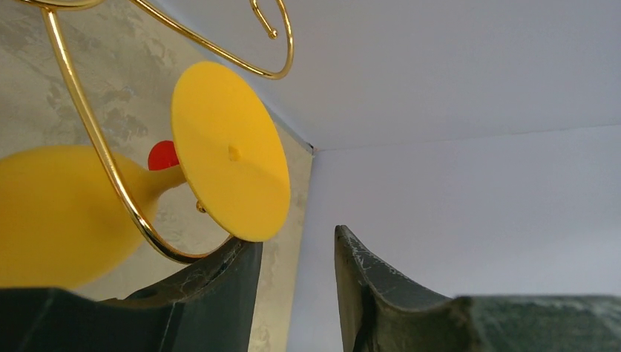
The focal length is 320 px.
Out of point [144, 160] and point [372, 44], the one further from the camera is point [372, 44].
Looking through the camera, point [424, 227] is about 77 cm away.
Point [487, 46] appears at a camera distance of 51 cm.
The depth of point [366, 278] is 8 cm.
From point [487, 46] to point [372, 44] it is 18 cm.
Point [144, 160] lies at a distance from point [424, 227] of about 62 cm.
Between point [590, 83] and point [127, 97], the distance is 77 cm.
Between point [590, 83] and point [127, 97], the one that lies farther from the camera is point [590, 83].
